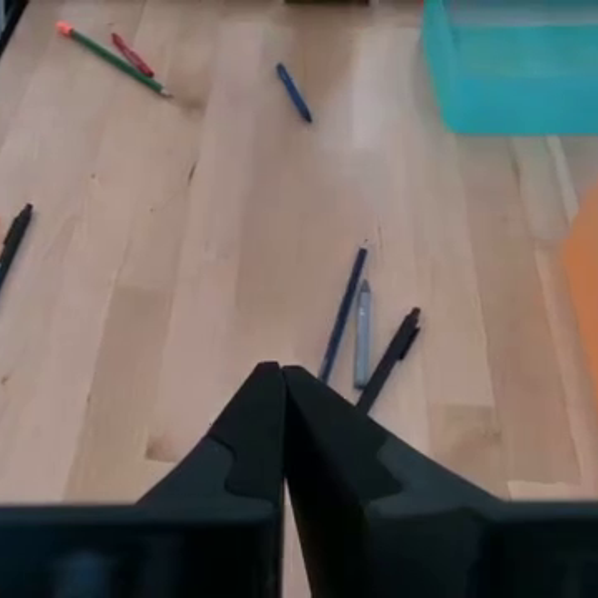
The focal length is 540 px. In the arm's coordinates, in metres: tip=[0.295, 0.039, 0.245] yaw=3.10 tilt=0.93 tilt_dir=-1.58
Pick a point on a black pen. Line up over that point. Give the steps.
Black pen: pixel (22, 221)
Where the gripper would land: (269, 559)
Error right in the picture ≈ -0.201 m
Error up in the picture ≈ 0.259 m
Picture right, in the arm's axes = (cos(yaw), sin(yaw)) = (cos(3.10), sin(3.10)) = (-0.999, 0.042)
Picture up, in the arm's axes = (-sin(yaw), cos(yaw)) = (-0.042, -0.999)
Move = error right · picture right + error up · picture up = -0.201 · (-0.999, 0.042) + 0.259 · (-0.042, -0.999) = (0.190, -0.267) m
Goal = tip + move = (0.295, 0.039) + (0.190, -0.267) = (0.485, -0.228) m
Length of the move = √(0.190² + (-0.267)²) = 0.328 m
Already lined up (within 0.02 m)? 0.328 ≥ 0.02, so no
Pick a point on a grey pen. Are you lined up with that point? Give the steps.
Grey pen: pixel (361, 376)
Where the gripper would land: (269, 559)
Error right in the picture ≈ 0.067 m
Error up in the picture ≈ 0.115 m
Picture right, in the arm's axes = (cos(yaw), sin(yaw)) = (cos(3.10), sin(3.10)) = (-0.999, 0.042)
Picture up, in the arm's axes = (-sin(yaw), cos(yaw)) = (-0.042, -0.999)
Move = error right · picture right + error up · picture up = 0.067 · (-0.999, 0.042) + 0.115 · (-0.042, -0.999) = (-0.072, -0.112) m
Goal = tip + move = (0.295, 0.039) + (-0.072, -0.112) = (0.223, -0.073) m
Length of the move = √((-0.072)² + (-0.112)²) = 0.133 m
Lined up (within 0.02 m)? 0.133 ≥ 0.02, so no
